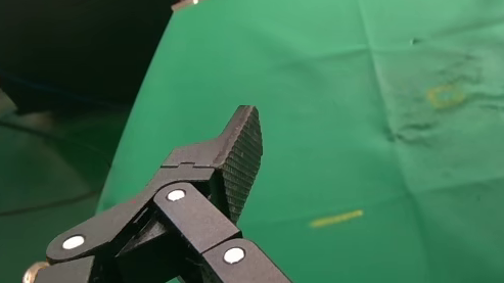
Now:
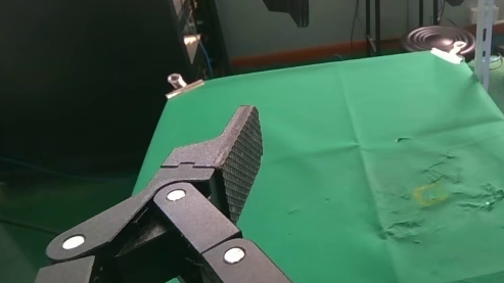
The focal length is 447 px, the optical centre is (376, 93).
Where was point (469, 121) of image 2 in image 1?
[494, 19]
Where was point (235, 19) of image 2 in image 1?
out of view
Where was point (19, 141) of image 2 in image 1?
[58, 71]
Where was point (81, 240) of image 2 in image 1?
on the gripper
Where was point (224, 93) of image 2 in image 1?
[231, 3]
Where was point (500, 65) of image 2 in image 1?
out of view
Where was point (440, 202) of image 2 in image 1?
[456, 104]
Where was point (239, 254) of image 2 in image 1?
on the gripper
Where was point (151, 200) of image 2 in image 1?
on the gripper
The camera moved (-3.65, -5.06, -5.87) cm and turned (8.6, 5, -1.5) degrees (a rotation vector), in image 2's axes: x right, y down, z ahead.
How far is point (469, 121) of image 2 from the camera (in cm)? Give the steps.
In image 1: (494, 19)
Lens distortion: small
Corrected for the turn = (494, 19) rotated by (-8.6, -5, 1.5) degrees = (453, 90)
Disparity in y = 90 - 121 = -31 px
Pixels from centre = 90 - 93 = -3 px
Depth = (focal length * move down - pixels from centre * move ahead) / disparity = (447 * (-5.06) - (-3) * (-5.87)) / (-31) = (-2261.82 - 17.61) / (-31) = -2279.43 / (-31) = 73.5 cm
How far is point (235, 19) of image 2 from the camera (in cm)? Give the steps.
In image 1: out of view, so can't triangulate
Depth by eye: about 227.5 cm
